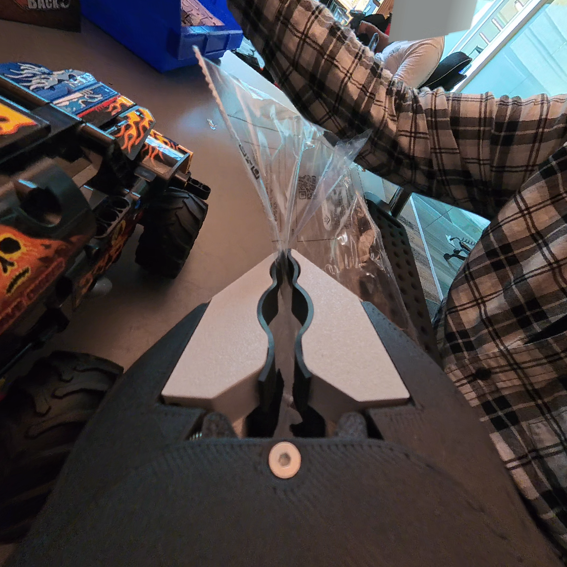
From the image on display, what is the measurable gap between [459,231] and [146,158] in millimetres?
4182

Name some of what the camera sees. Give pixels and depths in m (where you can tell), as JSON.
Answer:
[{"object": "clear plastic bag", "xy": [288, 172]}, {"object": "grey worktop", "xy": [185, 112], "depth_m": 0.297}, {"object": "plaid sleeve", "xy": [445, 139], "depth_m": 0.351}, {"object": "toy monster truck", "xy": [62, 189], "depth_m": 0.066}, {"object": "blue bin", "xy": [151, 16], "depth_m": 0.271}]

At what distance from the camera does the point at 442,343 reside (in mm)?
314

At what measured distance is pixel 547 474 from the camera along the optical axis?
215 mm

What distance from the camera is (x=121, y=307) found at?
0.156 metres

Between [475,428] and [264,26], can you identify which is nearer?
[475,428]

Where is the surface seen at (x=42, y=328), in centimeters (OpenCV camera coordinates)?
(-8.6, 1.6, 9.4)

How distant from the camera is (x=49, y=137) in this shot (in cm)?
6.9

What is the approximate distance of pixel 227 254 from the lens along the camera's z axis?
0.221 meters

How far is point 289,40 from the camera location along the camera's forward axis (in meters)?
0.313

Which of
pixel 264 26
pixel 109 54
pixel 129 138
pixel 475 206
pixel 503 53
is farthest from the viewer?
pixel 503 53

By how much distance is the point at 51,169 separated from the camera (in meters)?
0.065

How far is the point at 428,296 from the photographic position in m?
1.994

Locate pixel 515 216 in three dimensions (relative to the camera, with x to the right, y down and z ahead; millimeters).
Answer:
(260, -76, 286)

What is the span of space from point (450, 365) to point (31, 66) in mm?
397

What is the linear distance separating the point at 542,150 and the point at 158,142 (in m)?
0.392

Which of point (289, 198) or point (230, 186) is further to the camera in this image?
point (230, 186)

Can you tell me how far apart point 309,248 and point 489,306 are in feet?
0.736
